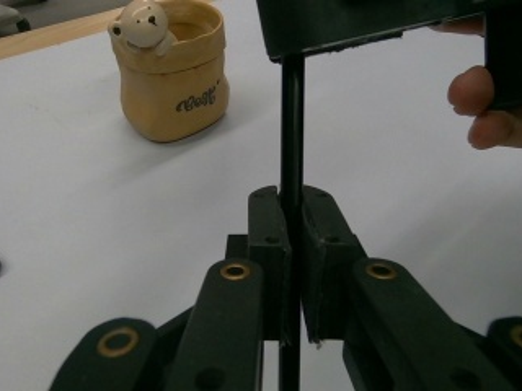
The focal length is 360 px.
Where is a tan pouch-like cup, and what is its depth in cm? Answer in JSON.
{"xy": [175, 87], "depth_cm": 24.0}
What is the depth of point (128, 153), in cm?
26.8
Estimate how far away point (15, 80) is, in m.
0.325
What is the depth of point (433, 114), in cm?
30.4
